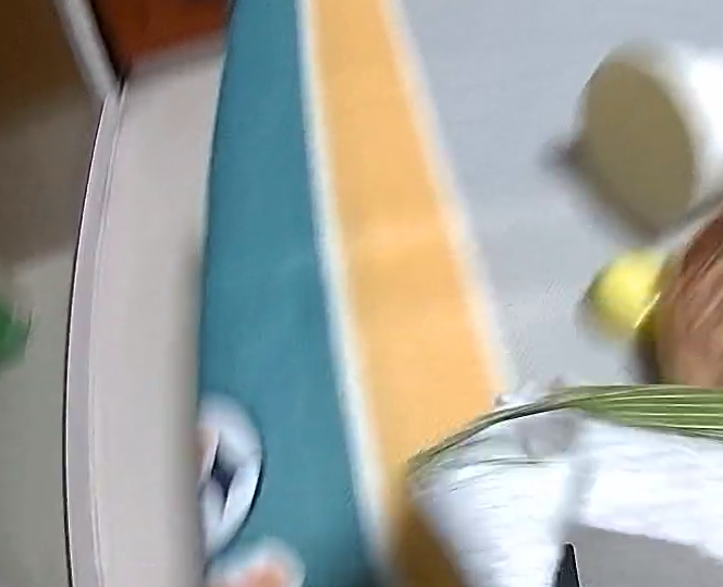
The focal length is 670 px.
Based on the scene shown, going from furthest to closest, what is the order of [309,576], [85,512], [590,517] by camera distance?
1. [85,512]
2. [309,576]
3. [590,517]

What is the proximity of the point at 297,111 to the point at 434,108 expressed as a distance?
0.07 metres

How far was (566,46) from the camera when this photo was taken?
1.143 feet

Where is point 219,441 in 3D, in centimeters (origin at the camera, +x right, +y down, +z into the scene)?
(-5.0, 4.9, 22.4)

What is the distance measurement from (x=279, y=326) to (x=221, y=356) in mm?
24

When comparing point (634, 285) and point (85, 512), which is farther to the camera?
point (85, 512)

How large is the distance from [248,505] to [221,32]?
111.8cm

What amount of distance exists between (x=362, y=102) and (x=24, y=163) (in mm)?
857

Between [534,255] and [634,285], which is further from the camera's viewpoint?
[534,255]

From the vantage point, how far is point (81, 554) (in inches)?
26.18

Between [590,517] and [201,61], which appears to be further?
[201,61]

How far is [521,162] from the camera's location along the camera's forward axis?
29.0 cm

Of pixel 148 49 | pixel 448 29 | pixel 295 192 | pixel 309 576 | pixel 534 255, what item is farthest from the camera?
pixel 148 49

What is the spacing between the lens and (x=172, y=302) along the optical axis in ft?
2.96

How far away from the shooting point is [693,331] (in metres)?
0.21

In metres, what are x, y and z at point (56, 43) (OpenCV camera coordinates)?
(-0.537, -0.434, 1.008)

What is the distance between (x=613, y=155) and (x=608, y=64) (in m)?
0.04

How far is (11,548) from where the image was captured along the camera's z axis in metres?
0.67

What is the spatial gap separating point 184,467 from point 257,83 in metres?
0.53

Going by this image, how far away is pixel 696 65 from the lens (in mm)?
224

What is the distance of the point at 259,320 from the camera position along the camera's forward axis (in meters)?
0.25

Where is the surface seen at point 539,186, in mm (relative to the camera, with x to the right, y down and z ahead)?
(74, -47, 280)

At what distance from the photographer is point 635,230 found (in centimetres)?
26.0
